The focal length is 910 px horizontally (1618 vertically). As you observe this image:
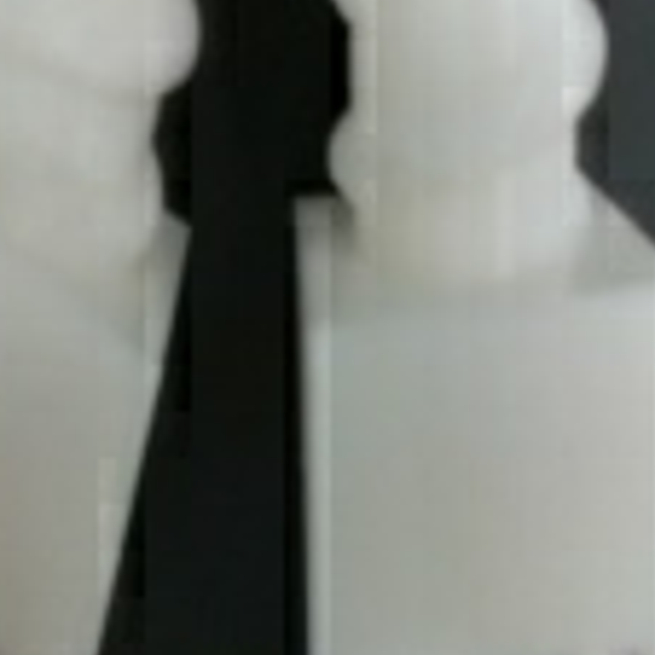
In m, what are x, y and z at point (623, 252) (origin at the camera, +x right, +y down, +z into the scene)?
(0.026, -0.004, 0.081)

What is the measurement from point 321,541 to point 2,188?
0.108 feet

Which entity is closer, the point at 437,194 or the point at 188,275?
the point at 437,194

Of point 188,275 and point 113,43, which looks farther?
point 188,275

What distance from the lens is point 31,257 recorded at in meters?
0.08

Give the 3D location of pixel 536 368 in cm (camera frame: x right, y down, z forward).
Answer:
(1.7, 0.2, 7.7)

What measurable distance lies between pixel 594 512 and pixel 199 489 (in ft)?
0.15

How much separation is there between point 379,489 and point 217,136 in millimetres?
34

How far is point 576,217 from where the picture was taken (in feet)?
0.28

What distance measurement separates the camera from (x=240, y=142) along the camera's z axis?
0.10 meters

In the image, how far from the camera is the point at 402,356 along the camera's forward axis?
2.98 inches

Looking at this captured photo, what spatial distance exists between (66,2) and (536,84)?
0.132 feet

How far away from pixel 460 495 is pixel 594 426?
0.45 inches

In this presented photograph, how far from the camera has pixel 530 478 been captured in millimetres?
78

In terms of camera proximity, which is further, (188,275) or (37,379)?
(188,275)

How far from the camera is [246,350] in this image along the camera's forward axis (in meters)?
0.10

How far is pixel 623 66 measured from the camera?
10.2 centimetres

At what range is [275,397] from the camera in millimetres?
105

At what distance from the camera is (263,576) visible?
0.11m

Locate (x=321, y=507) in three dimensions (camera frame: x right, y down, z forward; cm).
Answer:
(0.0, 0.9, 7.7)
